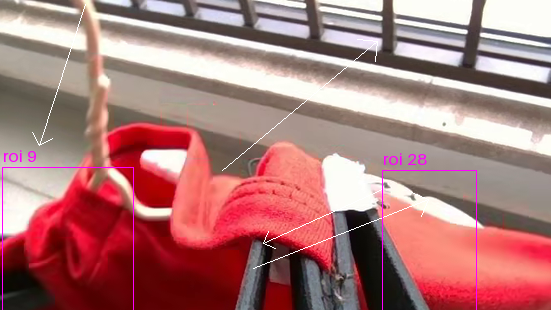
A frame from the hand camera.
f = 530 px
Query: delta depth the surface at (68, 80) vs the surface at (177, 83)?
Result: 9.7 in
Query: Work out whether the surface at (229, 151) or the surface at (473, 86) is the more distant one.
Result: the surface at (229, 151)
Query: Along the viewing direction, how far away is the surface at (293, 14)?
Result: 38.3 in
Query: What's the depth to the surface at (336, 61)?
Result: 38.3 in
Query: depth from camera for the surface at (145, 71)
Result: 42.7 in
